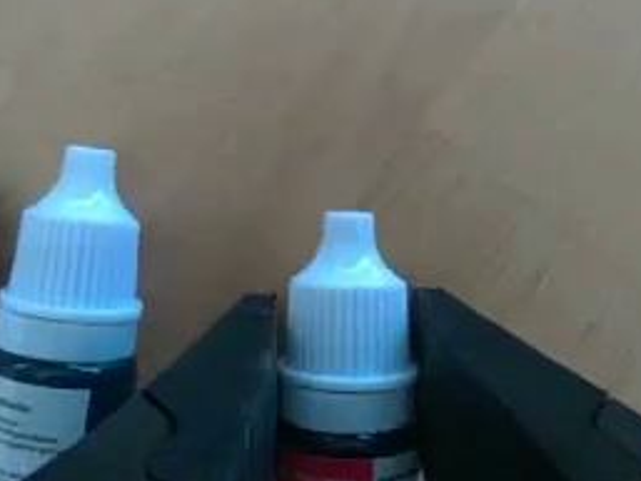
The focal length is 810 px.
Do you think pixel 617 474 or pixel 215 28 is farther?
pixel 215 28

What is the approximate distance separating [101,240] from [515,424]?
0.046 m

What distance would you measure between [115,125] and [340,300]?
3.5 centimetres

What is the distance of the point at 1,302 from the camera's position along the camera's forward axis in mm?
86

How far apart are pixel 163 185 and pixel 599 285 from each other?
5.6 centimetres

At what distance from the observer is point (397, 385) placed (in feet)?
0.297

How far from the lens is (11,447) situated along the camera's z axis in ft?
0.276

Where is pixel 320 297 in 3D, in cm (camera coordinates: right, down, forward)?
(0.0, 0.6, 9.0)

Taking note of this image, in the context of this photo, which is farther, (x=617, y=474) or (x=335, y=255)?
(x=335, y=255)

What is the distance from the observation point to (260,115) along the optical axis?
9.9 cm

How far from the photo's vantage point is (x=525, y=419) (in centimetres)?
7.2

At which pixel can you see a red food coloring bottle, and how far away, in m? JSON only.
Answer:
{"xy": [337, 417], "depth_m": 0.089}

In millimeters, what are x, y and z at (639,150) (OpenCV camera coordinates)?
(40, -11, 104)

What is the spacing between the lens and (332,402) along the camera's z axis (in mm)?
89

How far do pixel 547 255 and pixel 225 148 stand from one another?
0.139ft

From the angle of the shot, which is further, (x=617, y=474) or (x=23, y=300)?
(x=23, y=300)

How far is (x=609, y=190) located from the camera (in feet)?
0.343

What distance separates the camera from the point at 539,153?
0.338 feet
